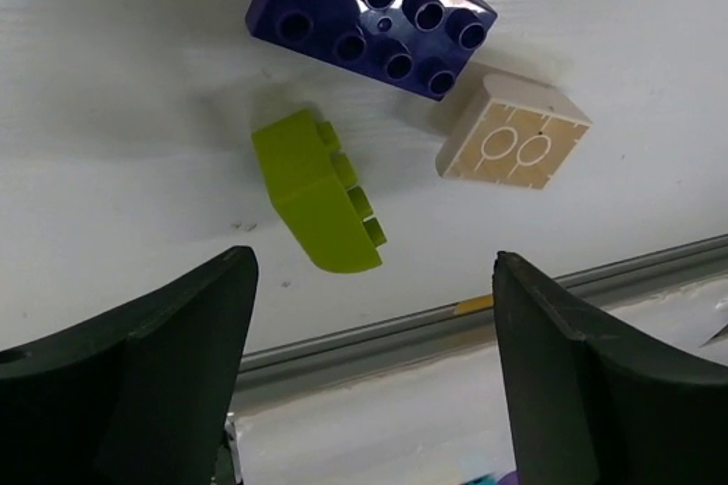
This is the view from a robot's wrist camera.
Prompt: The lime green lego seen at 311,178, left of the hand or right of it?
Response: Left.

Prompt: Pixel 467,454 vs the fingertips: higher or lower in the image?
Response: Lower.

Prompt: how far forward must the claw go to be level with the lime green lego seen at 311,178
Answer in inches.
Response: ~0.6 inches.

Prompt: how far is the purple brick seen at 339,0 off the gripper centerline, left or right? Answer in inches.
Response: Left 0.3 inches.

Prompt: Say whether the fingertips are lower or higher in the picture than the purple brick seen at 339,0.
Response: Lower.

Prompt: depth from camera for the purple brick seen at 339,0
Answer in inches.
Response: ~5.3 inches.

